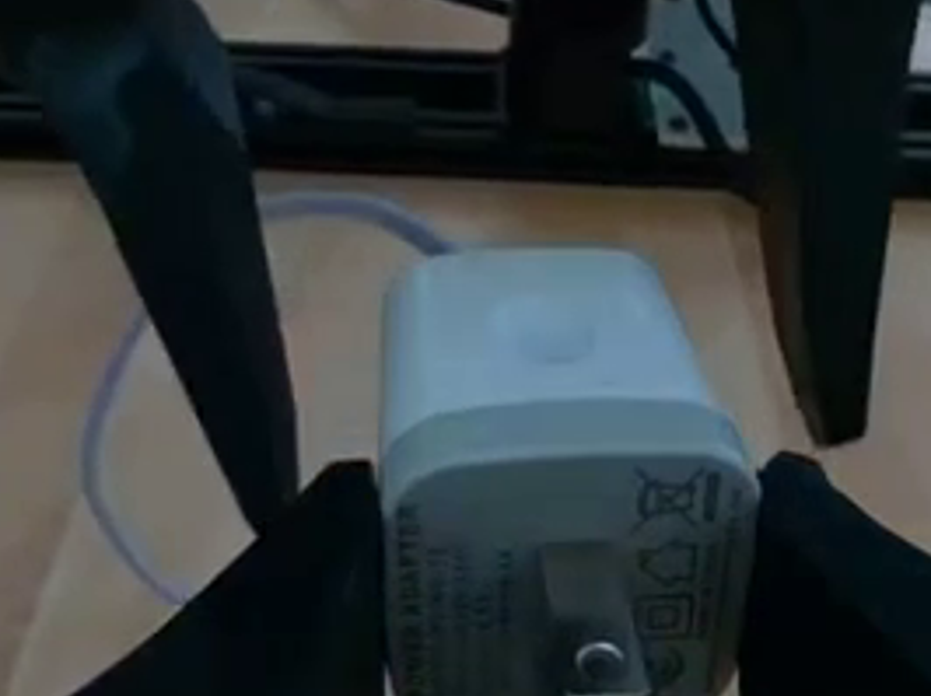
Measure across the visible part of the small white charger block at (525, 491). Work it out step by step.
Actual span ≈ 3.0 cm
Edges: (383, 491), (757, 491)
Apparent span = 757 − 383 = 374 px
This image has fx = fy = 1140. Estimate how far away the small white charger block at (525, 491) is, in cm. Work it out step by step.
Distance from the camera = focal length × actual span ÷ apparent span = 1140 × 3.0 ÷ 374 = 9.1 cm
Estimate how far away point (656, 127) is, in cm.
46.2
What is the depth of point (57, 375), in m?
0.377
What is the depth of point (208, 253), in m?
0.121
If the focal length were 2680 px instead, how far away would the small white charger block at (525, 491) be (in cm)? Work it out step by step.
Distance from the camera = focal length × actual span ÷ apparent span = 2680 × 3.0 ÷ 374 = 21.5 cm
